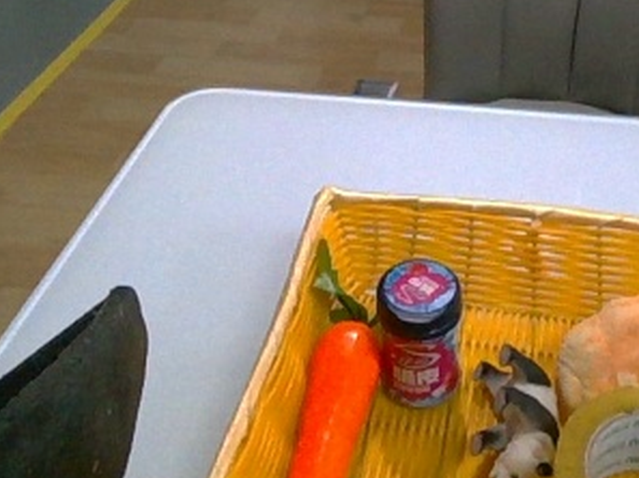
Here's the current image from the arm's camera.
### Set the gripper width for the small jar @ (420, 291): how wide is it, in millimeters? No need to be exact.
roughly 40 mm

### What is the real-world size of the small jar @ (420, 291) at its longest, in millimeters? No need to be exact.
roughly 86 mm

